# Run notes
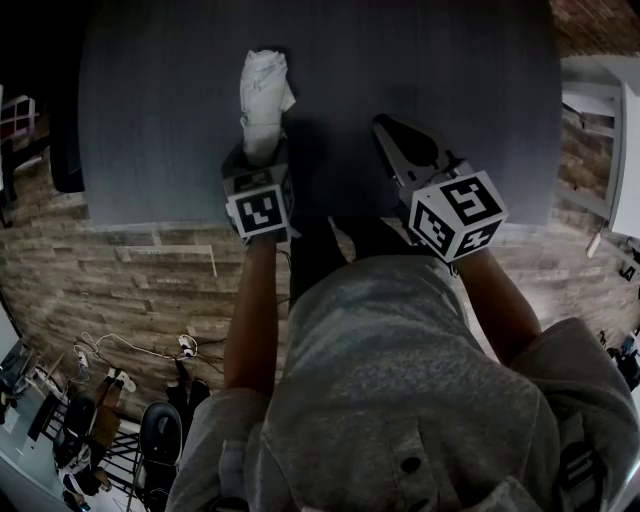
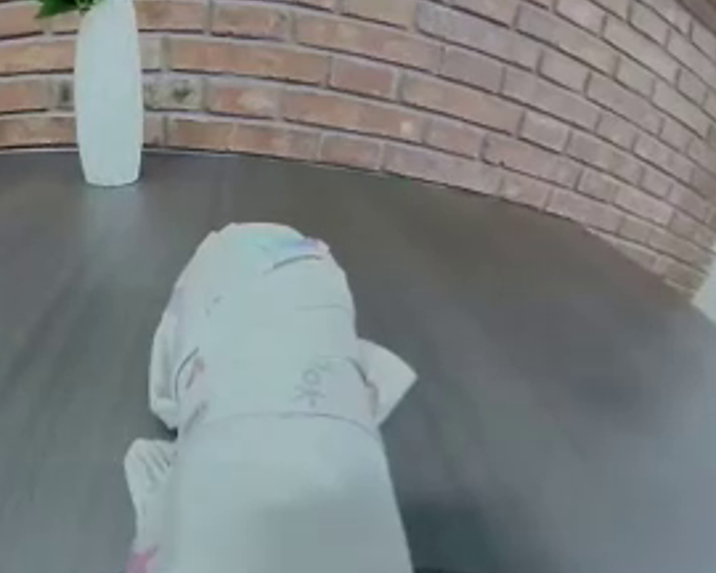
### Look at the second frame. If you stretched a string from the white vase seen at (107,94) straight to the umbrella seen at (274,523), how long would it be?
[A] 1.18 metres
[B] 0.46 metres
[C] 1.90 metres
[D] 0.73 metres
[B]

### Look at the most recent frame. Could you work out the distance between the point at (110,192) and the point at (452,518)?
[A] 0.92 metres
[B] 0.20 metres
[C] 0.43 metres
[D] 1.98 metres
[C]

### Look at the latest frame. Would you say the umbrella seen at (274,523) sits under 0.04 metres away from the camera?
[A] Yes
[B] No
[B]

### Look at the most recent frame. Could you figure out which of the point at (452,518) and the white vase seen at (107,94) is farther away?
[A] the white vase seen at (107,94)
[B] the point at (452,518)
[A]

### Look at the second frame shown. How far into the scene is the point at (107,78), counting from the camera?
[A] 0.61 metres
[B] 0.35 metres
[B]

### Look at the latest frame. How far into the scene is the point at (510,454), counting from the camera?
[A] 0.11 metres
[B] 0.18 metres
[B]

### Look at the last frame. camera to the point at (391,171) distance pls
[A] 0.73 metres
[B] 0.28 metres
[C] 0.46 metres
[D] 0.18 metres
[A]

